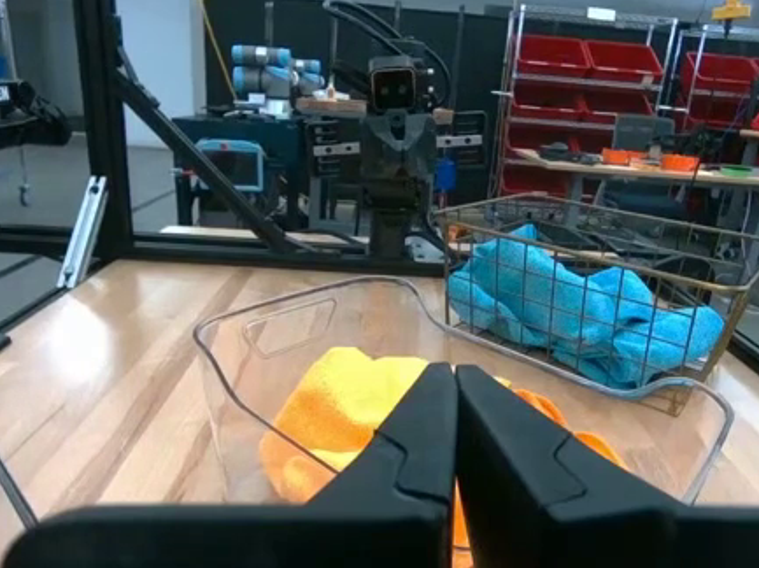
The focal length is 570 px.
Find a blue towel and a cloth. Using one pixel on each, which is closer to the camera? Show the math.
Blue towel: at (593, 318), depth ≈ 49.8 cm
Cloth: at (351, 390), depth ≈ 31.8 cm
Compare the depths: 31.8 < 49.8
Closer to the camera: cloth
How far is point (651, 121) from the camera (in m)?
3.394
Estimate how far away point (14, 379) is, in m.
0.446
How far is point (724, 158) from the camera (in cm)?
353.8
